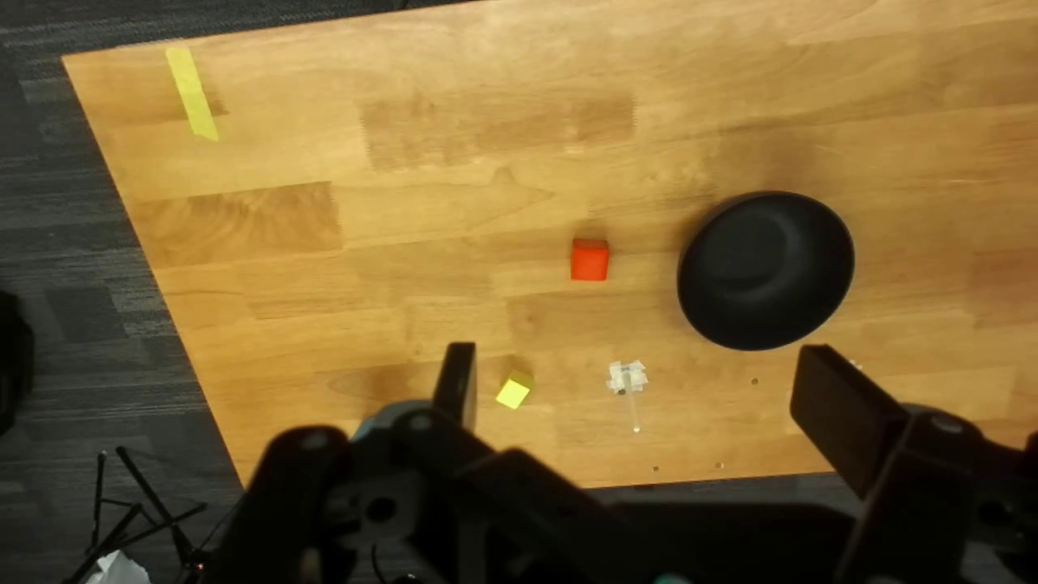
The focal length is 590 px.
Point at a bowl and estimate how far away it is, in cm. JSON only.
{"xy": [766, 272], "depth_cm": 65.0}
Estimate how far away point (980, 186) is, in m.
0.602
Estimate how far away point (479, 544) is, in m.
0.097
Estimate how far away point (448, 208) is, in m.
0.636
